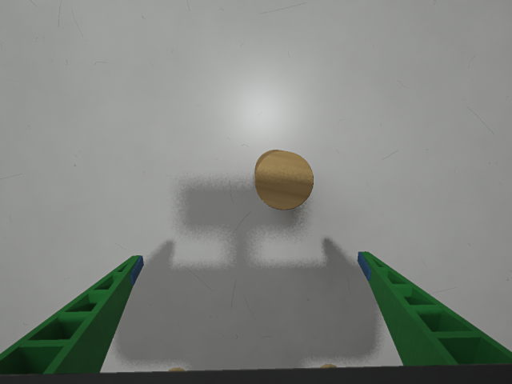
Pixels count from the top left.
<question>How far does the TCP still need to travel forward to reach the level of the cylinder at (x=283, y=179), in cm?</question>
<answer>3.3 cm</answer>
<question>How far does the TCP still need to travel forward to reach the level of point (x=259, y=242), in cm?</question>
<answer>10.0 cm</answer>
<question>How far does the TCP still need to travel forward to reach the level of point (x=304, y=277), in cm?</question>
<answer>9.3 cm</answer>
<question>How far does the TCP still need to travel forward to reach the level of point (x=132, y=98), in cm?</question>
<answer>12.7 cm</answer>
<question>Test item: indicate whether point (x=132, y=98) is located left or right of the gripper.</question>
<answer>left</answer>
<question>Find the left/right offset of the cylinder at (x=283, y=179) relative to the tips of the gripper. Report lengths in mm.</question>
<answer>right 17 mm</answer>
